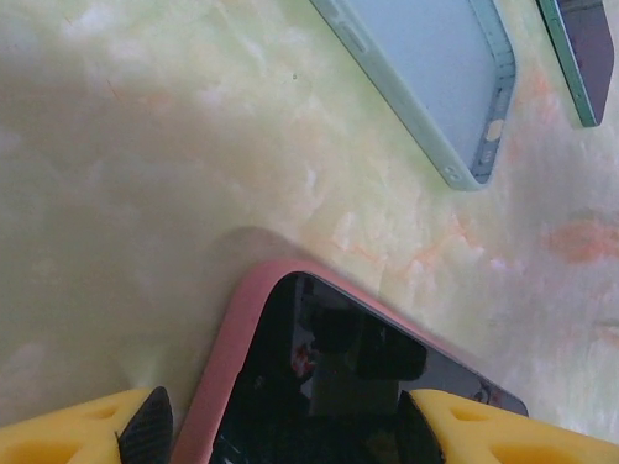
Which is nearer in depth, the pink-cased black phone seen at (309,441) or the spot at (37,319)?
spot at (37,319)
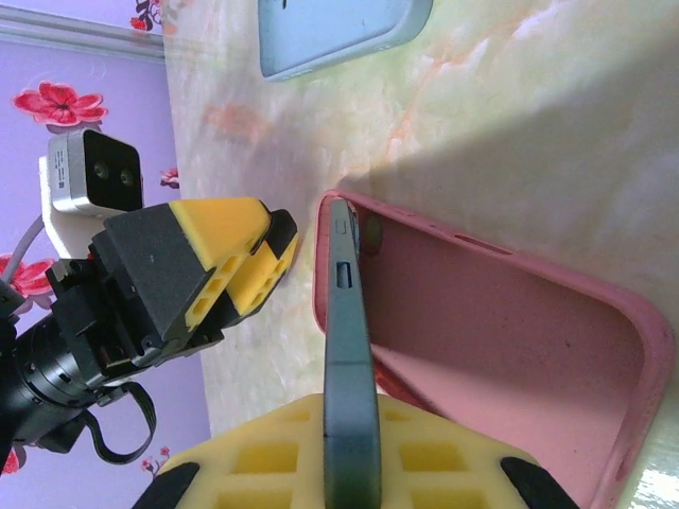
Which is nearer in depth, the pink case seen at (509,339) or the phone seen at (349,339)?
phone
